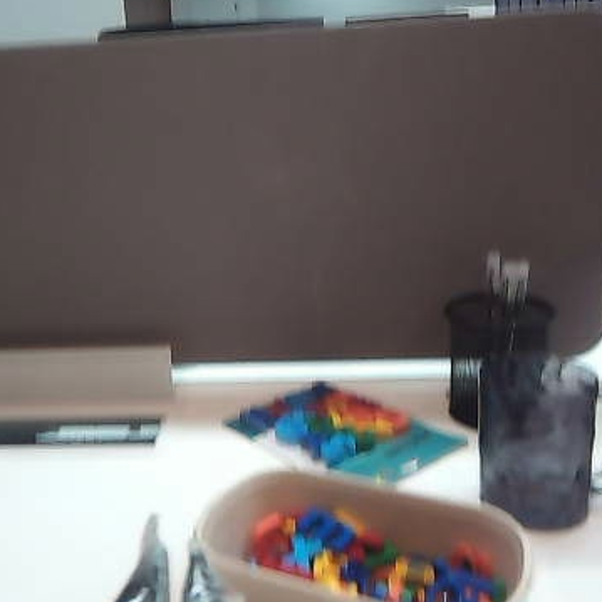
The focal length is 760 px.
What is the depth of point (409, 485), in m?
0.579
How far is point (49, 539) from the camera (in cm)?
53.8
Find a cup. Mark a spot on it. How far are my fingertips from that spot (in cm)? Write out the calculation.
Where the fingertips would meet: at (174, 564), depth ≈ 9.6 cm
Cup: at (535, 396), depth ≈ 49.7 cm
Ahead = object depth - fingertip depth = 49.7 - 9.6 = 40.1 cm
Right of the fingertips ≈ 19.7 cm
Down from the fingertips ≈ 4.7 cm
Total distance = √(ahead² + right² + down²) = √(40.1² + 19.7² + 4.7²) = 44.9 cm
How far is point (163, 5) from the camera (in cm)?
554.7
